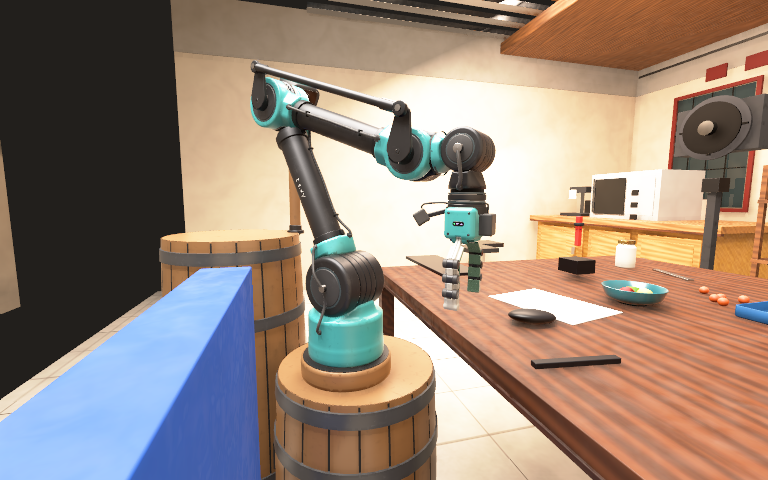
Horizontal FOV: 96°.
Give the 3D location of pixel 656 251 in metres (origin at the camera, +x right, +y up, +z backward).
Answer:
(2.609, -0.110, -3.337)

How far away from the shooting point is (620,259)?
1.651 metres

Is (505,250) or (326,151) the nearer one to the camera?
(326,151)

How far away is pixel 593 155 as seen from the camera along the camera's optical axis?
5.286 meters

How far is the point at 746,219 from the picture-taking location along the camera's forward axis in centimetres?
411.1

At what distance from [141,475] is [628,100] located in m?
6.843

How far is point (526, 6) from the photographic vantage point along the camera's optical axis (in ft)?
12.674

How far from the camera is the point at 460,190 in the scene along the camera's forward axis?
568 millimetres

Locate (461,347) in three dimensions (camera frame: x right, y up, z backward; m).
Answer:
(0.184, -0.255, -0.826)

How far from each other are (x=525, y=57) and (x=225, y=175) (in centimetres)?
424.3

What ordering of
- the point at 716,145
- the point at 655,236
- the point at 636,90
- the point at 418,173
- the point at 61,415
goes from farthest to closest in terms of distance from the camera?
the point at 636,90 → the point at 655,236 → the point at 716,145 → the point at 418,173 → the point at 61,415

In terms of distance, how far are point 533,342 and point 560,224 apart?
430.4cm

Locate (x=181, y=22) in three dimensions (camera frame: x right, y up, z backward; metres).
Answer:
(-2.161, 2.321, -3.720)

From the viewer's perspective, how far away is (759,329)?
2.837 ft

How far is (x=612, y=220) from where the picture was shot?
373.7 cm

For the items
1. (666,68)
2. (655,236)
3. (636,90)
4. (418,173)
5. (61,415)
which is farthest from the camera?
(636,90)

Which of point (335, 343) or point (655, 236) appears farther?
point (655, 236)

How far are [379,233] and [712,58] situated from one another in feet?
15.549

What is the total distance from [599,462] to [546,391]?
0.132m

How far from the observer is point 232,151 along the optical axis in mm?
3994

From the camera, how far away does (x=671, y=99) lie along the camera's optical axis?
4876 millimetres

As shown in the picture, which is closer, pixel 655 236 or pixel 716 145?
pixel 716 145

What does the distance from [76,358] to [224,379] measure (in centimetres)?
307.7
